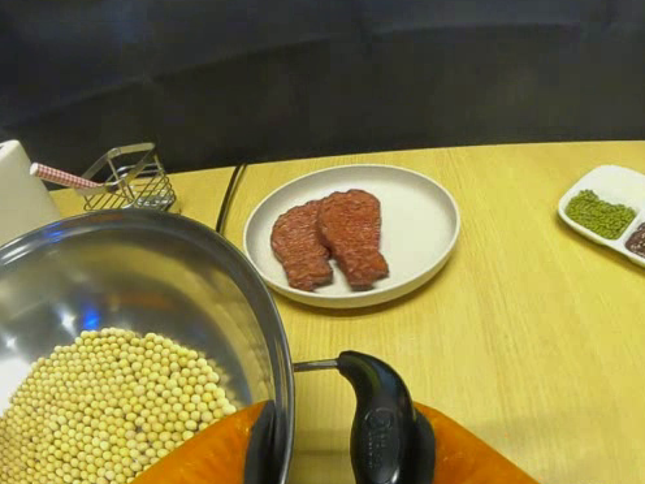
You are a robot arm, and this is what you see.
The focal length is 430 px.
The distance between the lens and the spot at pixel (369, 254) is 14.3 in.
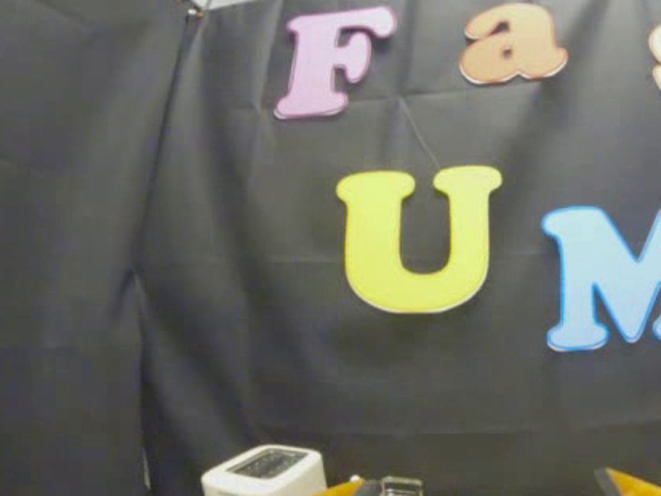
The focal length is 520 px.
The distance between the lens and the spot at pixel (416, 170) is 44.0 in.
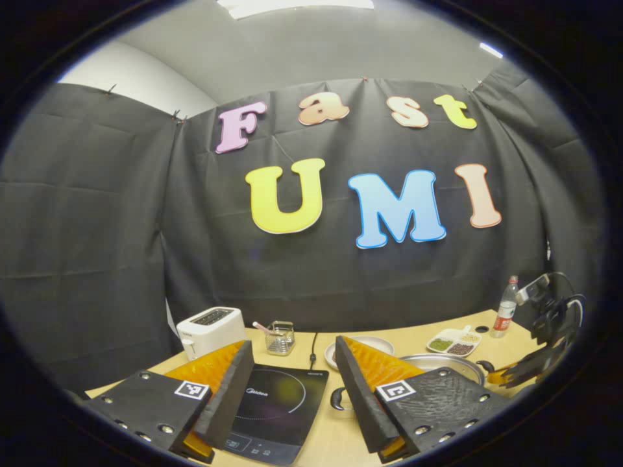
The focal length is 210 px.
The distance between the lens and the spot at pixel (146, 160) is 33.9 in.
